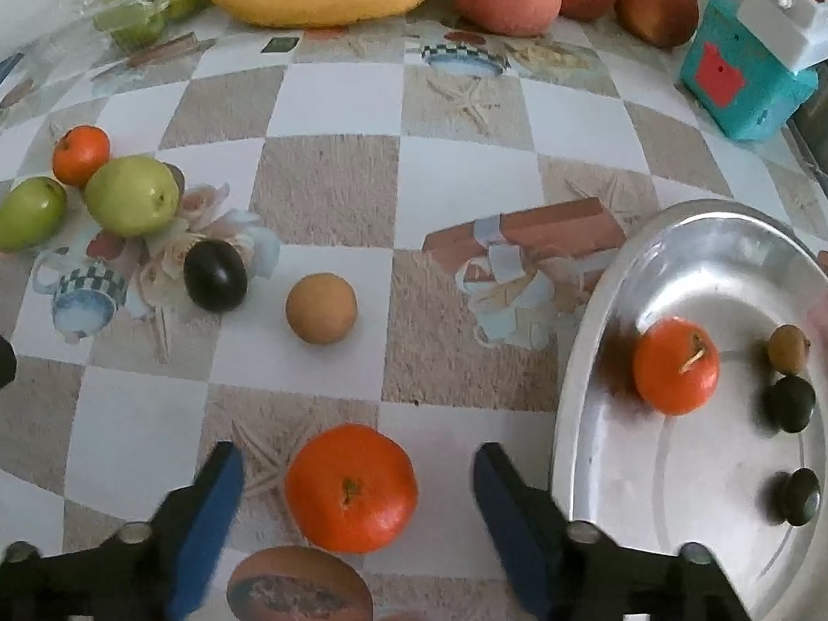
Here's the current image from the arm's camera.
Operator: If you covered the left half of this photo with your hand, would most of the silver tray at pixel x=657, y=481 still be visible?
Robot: yes
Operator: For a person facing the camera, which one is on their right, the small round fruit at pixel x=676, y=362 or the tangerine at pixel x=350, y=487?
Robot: the tangerine
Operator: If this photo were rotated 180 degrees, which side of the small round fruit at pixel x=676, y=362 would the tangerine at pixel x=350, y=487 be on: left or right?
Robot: right
